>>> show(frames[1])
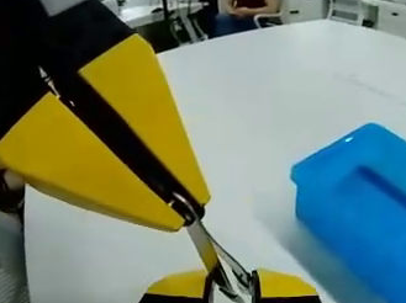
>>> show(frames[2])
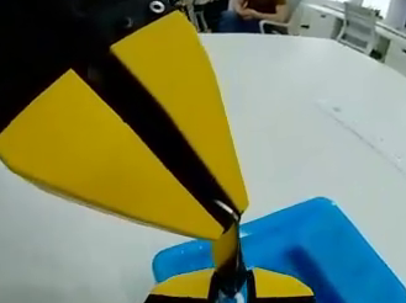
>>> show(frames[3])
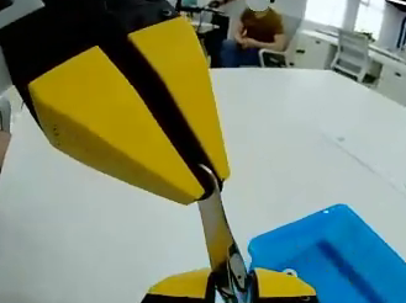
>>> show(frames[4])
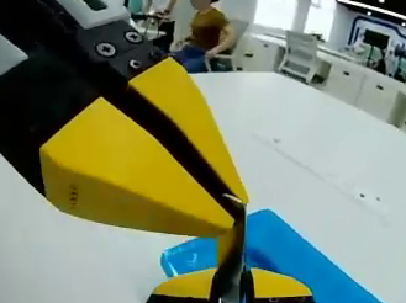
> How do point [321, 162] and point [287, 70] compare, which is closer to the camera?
point [321, 162]
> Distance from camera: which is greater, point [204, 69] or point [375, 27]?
point [375, 27]
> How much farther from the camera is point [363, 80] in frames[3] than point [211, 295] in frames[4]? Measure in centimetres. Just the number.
198.9
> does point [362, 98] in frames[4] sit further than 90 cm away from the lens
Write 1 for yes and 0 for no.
1
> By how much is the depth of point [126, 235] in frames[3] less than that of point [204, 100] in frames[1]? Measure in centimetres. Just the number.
16.9
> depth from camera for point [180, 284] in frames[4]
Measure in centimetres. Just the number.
8.6
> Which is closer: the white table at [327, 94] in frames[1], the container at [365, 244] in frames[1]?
container
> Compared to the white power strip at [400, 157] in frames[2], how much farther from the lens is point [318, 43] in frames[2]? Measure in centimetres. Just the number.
49.0
